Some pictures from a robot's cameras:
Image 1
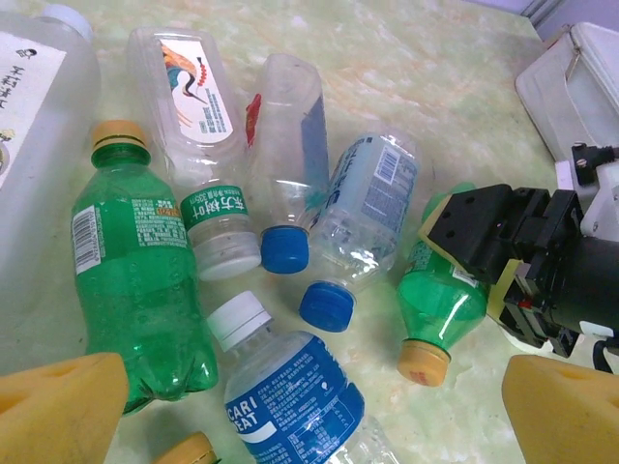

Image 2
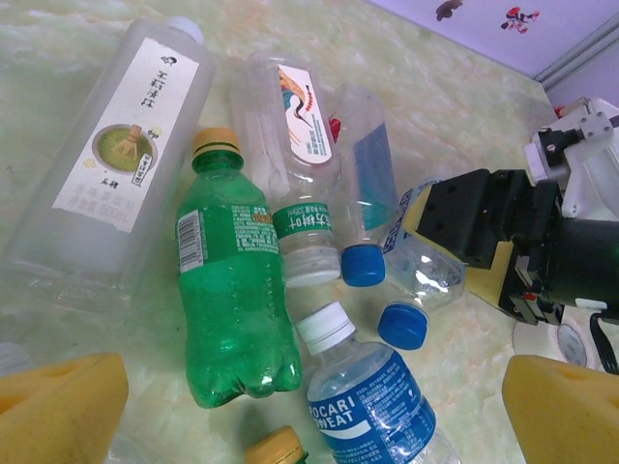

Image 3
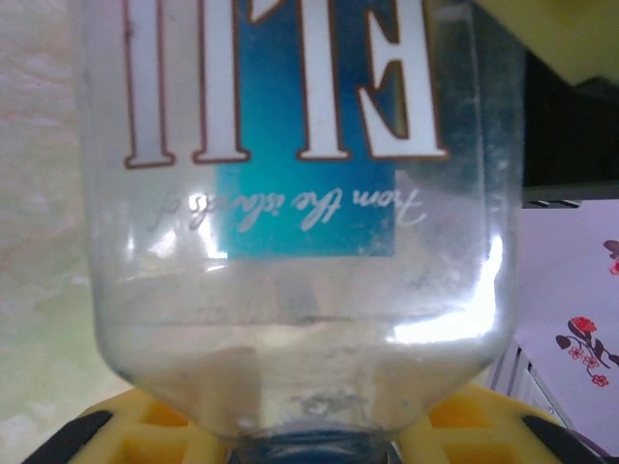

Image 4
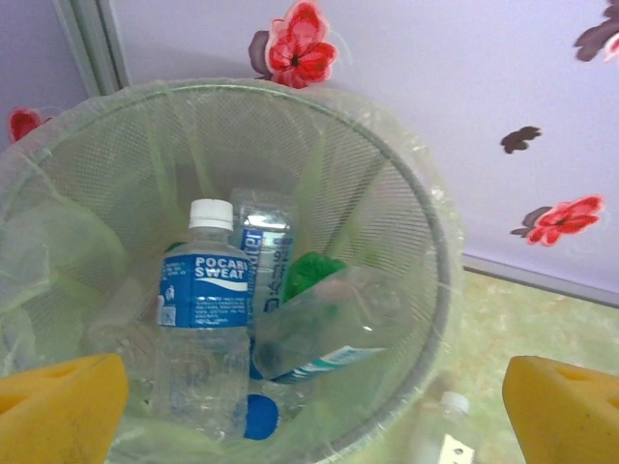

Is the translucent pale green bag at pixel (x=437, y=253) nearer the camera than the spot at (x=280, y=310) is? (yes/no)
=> Yes.
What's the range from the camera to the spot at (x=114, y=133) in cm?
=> 26.2 cm.
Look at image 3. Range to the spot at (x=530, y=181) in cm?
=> 7.5 cm.
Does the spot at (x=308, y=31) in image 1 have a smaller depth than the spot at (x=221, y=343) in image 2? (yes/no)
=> No.
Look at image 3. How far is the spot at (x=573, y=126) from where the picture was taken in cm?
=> 6.6 cm.
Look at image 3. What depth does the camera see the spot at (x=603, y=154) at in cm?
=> 6.1 cm.
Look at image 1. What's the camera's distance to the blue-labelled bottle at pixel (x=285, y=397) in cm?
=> 17.6 cm.
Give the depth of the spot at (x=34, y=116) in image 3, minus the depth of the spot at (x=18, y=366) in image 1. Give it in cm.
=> 8.9 cm.
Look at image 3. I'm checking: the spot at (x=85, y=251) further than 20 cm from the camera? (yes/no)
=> Yes.
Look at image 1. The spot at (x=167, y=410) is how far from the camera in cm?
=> 20.9 cm.
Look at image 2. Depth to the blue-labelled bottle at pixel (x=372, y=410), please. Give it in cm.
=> 19.5 cm.
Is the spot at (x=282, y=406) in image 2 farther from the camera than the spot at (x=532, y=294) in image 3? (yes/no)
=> No.
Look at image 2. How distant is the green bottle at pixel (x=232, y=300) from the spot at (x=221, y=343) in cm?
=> 2.1 cm.
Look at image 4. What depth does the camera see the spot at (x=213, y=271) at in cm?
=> 24.3 cm.
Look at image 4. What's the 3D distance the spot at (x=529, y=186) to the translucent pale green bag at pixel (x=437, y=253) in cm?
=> 32.2 cm.
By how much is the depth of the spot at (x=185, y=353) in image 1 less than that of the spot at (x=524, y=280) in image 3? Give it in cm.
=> 41.1 cm.
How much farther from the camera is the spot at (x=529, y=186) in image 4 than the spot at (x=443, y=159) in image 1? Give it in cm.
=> 8.7 cm.
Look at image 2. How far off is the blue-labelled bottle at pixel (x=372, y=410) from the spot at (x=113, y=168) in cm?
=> 17.7 cm.
